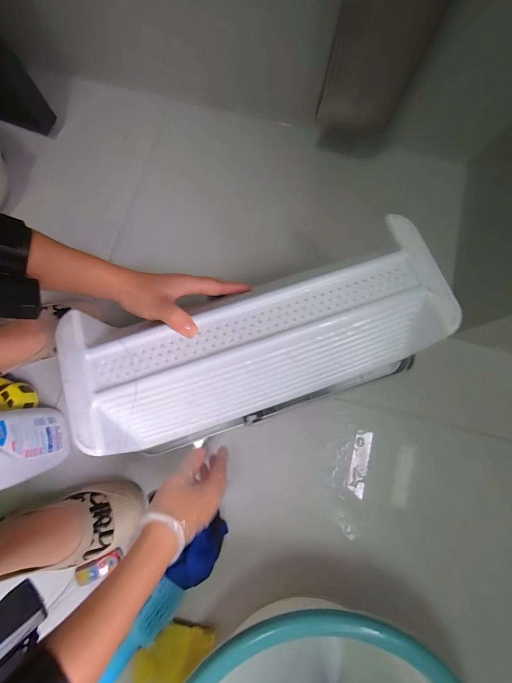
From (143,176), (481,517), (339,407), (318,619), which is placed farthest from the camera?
(143,176)

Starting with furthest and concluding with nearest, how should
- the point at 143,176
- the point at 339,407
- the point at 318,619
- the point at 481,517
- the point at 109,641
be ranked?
1. the point at 143,176
2. the point at 481,517
3. the point at 339,407
4. the point at 318,619
5. the point at 109,641

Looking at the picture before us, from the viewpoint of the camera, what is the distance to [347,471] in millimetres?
458

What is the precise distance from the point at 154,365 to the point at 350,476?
13.84 inches

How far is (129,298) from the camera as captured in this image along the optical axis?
1.001ft

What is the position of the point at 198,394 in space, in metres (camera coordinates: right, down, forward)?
(-0.063, 0.059, 0.321)

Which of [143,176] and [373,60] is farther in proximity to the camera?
[143,176]

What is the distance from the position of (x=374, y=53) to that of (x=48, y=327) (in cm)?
68.5

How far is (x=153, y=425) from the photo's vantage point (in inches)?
13.17

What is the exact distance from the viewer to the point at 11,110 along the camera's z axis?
52.5 cm

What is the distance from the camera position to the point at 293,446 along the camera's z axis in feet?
1.557

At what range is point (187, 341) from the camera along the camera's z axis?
0.303m

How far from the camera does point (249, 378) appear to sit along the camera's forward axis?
0.328 m

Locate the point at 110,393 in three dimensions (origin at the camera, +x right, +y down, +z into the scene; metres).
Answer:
(-0.143, 0.051, 0.285)

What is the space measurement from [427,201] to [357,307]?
48.9 cm

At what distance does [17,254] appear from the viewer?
26.2 cm

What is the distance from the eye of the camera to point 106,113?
63.7 centimetres

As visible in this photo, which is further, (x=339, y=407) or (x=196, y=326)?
(x=339, y=407)

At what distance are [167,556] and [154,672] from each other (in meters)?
0.251

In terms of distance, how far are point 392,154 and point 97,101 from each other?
62.2cm

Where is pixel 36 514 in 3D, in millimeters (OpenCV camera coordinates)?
(-298, 234, 395)

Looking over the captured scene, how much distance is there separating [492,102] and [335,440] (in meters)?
0.624
